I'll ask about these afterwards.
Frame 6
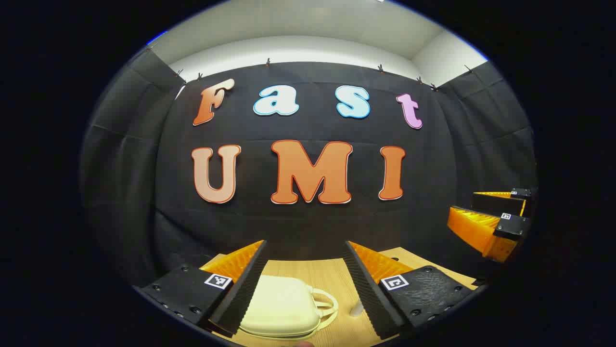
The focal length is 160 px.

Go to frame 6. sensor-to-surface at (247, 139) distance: 670 mm
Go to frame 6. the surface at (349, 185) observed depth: 695 mm
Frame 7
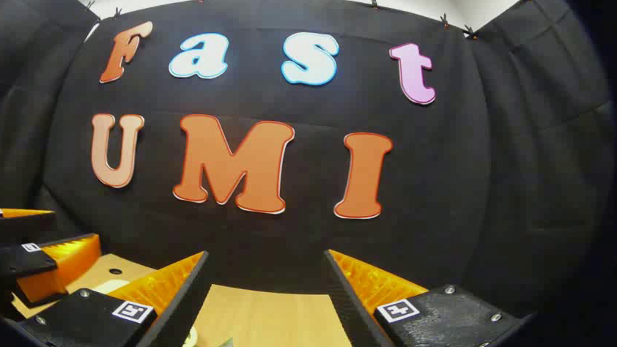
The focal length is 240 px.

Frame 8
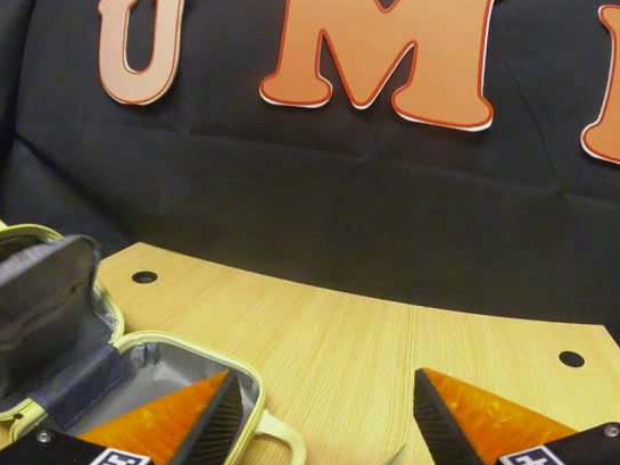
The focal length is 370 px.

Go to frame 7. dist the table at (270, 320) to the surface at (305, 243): 298 mm
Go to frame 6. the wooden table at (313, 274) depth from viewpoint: 584 mm
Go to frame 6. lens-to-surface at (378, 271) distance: 78 mm
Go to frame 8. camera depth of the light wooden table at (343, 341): 554 mm
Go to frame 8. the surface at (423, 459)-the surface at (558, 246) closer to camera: the surface at (423, 459)
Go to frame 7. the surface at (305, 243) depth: 662 mm
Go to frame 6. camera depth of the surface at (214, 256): 669 mm
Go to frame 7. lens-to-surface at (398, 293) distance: 95 mm
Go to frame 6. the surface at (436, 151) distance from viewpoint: 730 mm
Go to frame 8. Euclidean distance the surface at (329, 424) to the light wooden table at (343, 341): 180 mm
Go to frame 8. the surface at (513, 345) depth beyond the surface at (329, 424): 152 mm
